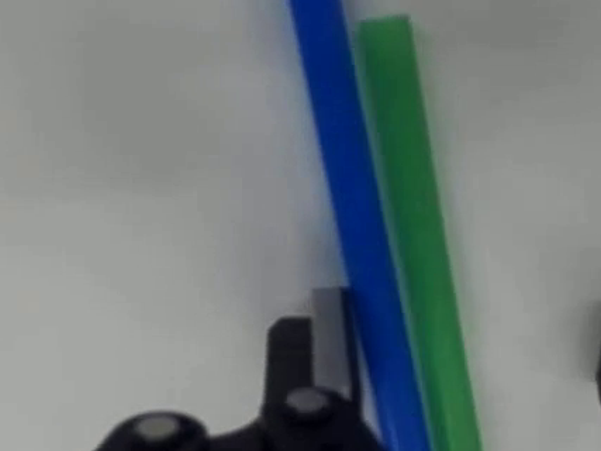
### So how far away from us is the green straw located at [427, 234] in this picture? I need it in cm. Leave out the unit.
16.2

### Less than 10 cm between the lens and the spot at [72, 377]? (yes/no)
no

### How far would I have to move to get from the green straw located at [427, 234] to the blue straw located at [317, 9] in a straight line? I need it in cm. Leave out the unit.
4.1

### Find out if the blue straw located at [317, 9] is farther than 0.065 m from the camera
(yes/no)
yes

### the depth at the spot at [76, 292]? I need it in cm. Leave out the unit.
16.6

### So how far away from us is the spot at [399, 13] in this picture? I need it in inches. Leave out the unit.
6.1

